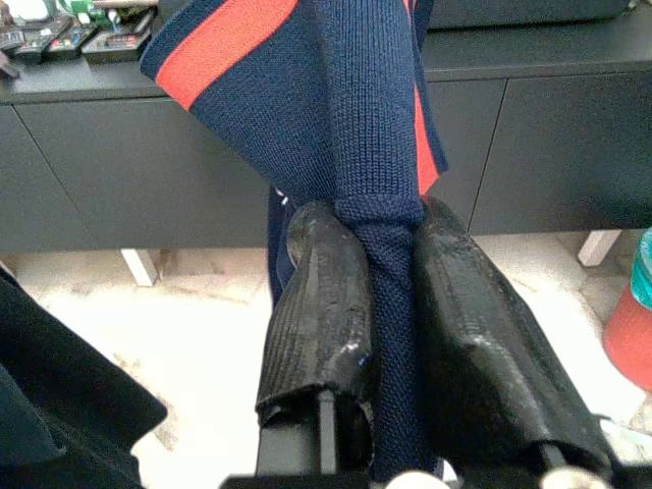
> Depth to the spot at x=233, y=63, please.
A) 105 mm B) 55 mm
A
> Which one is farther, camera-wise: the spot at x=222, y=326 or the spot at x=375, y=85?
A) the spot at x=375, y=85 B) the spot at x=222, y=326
B
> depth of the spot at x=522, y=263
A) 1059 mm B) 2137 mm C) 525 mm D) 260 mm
A
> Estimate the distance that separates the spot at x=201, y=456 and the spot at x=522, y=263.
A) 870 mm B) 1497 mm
A
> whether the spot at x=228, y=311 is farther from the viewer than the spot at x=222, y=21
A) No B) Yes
B
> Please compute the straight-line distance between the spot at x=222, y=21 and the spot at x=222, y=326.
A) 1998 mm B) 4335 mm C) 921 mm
C
